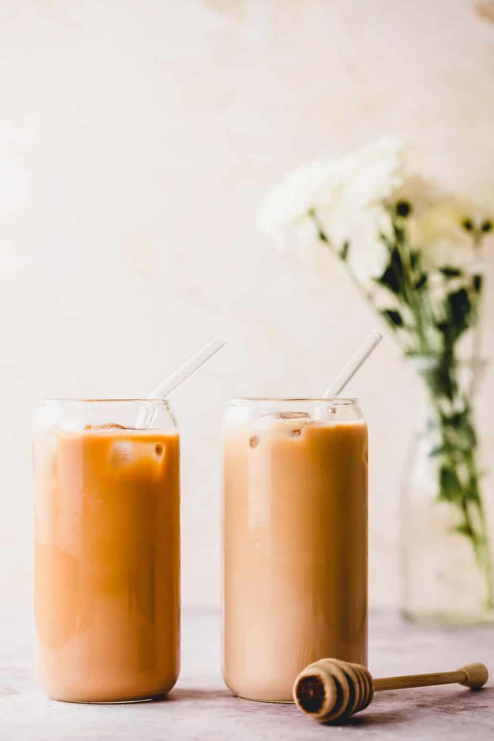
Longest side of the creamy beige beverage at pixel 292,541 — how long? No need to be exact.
Around 14 cm long.
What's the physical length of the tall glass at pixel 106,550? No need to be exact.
I make the tall glass at pixel 106,550 about 15 cm.
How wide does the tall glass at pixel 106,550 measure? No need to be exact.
Best guess: 7 cm.
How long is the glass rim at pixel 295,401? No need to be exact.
6 cm.
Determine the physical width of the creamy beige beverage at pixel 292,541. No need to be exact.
7 cm or so.
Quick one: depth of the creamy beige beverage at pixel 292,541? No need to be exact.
That's 63 cm.
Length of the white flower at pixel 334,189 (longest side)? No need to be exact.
It measures roughly 10 cm.
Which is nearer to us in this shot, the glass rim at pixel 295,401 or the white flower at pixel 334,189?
Going with the glass rim.
